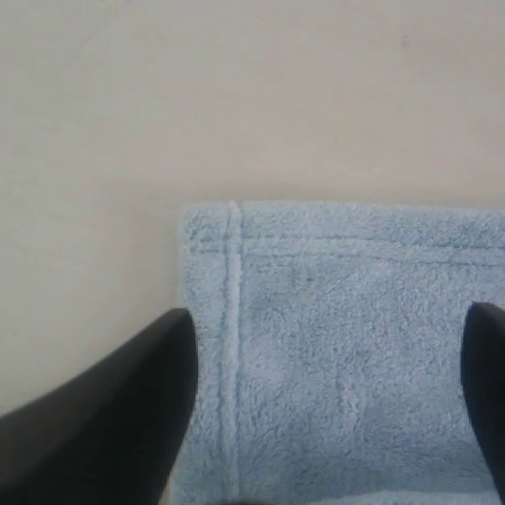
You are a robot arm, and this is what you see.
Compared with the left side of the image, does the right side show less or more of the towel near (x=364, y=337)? more
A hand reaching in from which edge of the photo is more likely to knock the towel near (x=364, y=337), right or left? right
